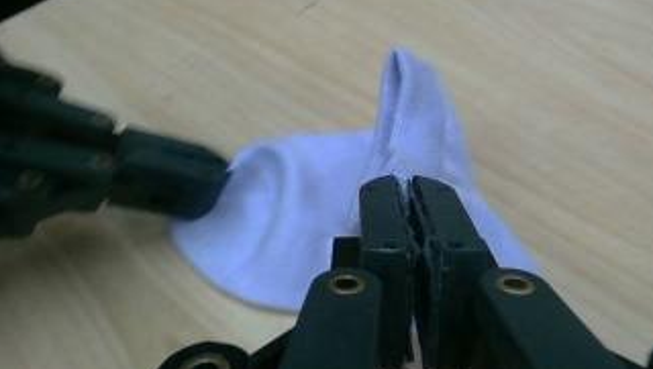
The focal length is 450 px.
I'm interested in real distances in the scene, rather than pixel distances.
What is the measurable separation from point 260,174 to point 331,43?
9.2 centimetres

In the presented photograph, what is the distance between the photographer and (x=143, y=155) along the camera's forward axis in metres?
0.16

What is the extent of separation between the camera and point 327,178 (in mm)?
176

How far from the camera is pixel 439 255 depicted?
0.07 m

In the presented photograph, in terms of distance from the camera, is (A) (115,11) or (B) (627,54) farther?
(A) (115,11)

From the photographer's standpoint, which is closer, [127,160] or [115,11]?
[127,160]

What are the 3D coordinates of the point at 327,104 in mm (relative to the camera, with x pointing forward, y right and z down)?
(208, 1, -37)

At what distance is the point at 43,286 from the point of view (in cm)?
17.4

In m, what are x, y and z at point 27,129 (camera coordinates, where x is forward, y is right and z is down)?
(0.153, -0.097, -0.018)

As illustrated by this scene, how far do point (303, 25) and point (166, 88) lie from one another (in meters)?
0.08

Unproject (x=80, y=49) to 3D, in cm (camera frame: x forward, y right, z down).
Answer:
(26.7, -14.1, -7.8)

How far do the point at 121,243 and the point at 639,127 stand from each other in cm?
21.4

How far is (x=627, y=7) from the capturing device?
0.710 ft

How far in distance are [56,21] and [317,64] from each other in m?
0.18

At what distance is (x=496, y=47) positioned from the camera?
213mm

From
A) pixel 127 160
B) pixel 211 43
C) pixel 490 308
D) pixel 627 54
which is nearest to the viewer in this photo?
pixel 490 308

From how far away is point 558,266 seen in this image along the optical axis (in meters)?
0.14

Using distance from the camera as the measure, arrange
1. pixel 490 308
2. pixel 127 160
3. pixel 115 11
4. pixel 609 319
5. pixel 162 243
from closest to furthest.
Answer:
pixel 490 308 < pixel 609 319 < pixel 127 160 < pixel 162 243 < pixel 115 11

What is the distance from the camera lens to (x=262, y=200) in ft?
0.58

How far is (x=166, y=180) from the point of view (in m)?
0.16

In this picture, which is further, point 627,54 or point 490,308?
point 627,54

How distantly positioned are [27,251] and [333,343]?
0.17m
